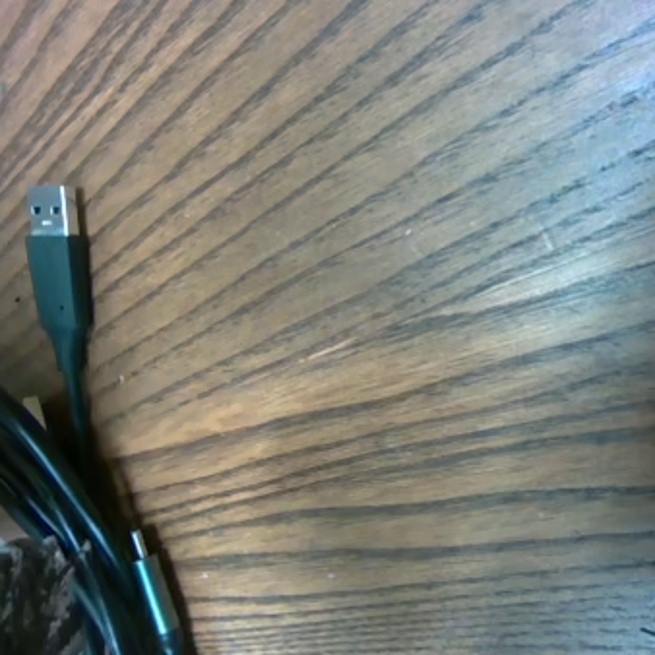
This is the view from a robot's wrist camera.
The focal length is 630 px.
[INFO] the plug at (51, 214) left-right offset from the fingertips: left: 8.4 centimeters
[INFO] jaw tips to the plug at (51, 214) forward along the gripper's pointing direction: 9.0 centimeters
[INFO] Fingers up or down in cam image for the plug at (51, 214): up
